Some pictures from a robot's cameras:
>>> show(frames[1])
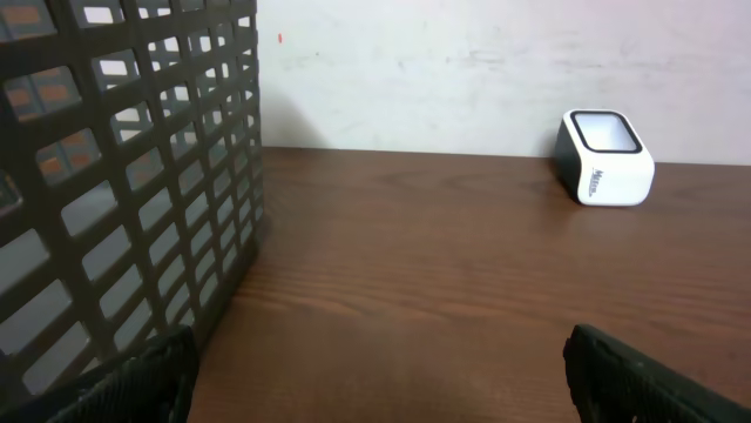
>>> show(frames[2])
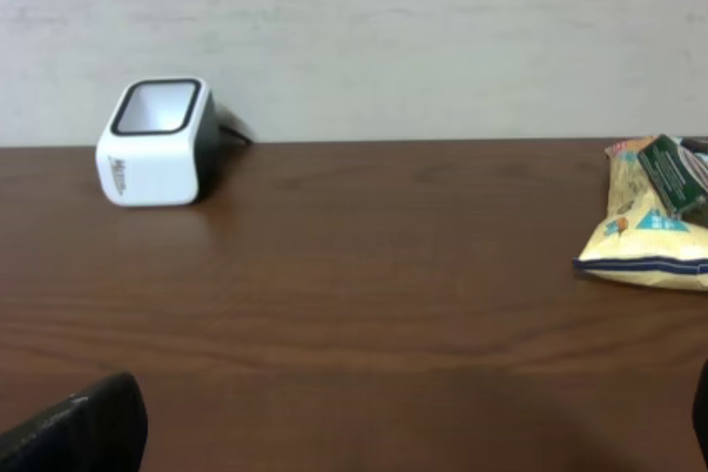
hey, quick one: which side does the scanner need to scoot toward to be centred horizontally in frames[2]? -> right
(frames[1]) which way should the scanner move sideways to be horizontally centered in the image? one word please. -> left
